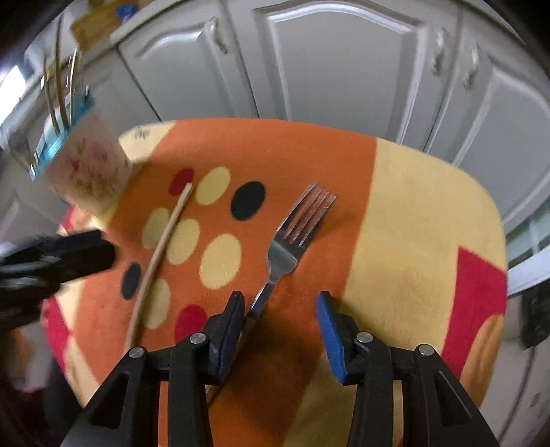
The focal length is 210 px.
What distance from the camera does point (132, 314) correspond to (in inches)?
5.60

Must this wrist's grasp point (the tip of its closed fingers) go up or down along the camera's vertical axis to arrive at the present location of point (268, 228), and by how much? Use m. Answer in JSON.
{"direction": "up", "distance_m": 0.048}

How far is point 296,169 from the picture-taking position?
169 mm

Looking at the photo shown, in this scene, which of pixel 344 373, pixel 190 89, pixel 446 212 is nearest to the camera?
pixel 344 373

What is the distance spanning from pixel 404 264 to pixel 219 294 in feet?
0.419

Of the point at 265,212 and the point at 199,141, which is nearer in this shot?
the point at 265,212

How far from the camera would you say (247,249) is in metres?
0.148

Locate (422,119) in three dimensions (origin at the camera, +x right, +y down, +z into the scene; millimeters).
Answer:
(309, -264, 311)

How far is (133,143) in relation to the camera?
0.834ft

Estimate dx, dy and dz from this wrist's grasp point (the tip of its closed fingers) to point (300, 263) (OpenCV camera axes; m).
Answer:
(0.015, -0.024, 0.008)

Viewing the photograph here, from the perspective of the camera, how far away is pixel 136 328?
0.442 ft

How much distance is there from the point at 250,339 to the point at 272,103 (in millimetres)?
531

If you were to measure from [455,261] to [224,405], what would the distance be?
0.192 m

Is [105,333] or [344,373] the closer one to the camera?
[344,373]

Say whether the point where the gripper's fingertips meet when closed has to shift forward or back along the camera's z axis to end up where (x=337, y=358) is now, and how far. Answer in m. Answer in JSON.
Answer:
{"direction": "back", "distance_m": 0.058}

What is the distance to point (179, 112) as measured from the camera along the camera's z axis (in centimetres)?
57.9

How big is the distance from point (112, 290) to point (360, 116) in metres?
0.536

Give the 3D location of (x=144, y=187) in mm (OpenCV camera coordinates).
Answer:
(-148, -64, 199)

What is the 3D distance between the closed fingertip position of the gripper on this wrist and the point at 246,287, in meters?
0.024

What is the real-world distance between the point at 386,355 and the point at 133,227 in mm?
227

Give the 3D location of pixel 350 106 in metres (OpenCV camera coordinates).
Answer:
(0.163, -0.305, 0.378)

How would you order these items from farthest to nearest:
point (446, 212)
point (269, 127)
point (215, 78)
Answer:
point (215, 78) → point (269, 127) → point (446, 212)

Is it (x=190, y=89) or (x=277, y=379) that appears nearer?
(x=277, y=379)

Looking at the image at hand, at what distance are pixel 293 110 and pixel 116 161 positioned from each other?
427mm

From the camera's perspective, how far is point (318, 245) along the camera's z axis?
14.0cm

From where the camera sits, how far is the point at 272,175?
6.70 inches

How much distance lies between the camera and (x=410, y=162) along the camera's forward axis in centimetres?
15.4
